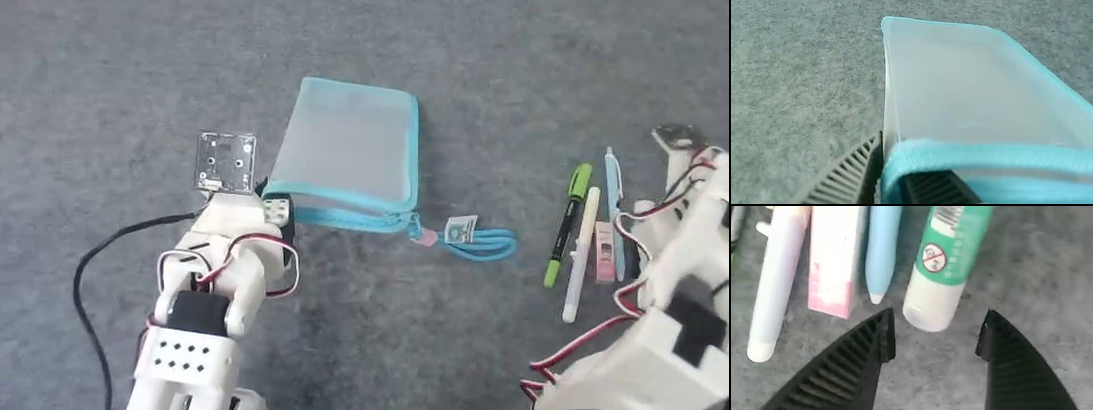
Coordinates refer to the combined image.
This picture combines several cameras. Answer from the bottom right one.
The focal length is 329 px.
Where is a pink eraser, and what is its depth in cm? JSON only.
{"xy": [836, 232], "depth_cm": 11.3}
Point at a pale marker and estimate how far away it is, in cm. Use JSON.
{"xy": [793, 232], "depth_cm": 11.9}
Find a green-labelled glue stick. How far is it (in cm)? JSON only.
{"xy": [964, 210], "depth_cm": 10.2}
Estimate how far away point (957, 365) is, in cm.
15.6
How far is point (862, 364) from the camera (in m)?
0.100
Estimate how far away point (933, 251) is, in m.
0.112
